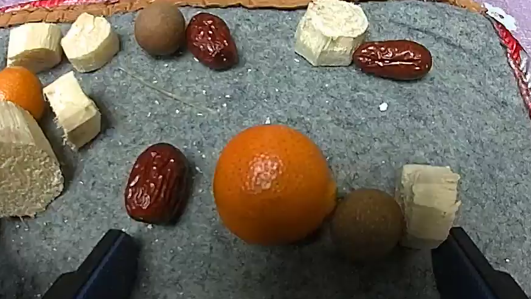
Of the brown round fruit at pixel (366,223) and the orange at pixel (272,179), the more compact one in real life is the brown round fruit.
If the robot picked up the orange at pixel (272,179), it would carry it to the brown round fruit at pixel (366,223) by moving it to the right in the frame.
